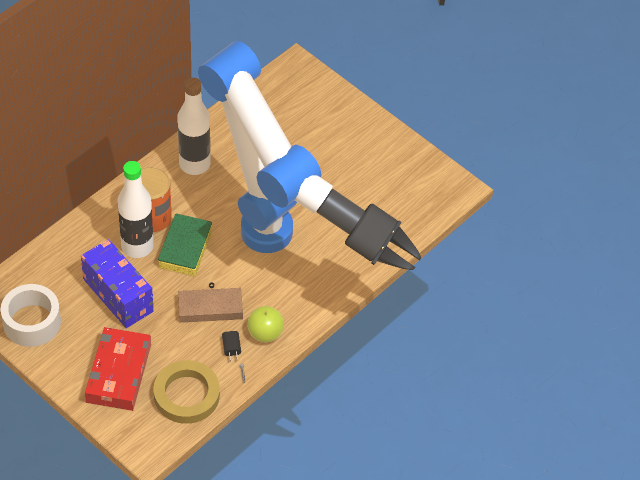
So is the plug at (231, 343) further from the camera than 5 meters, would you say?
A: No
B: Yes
A
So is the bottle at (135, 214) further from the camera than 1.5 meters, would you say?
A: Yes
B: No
A
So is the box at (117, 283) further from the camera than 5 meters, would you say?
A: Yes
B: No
B
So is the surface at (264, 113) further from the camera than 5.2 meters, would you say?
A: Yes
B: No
B
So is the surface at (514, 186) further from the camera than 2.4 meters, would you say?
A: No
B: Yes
B
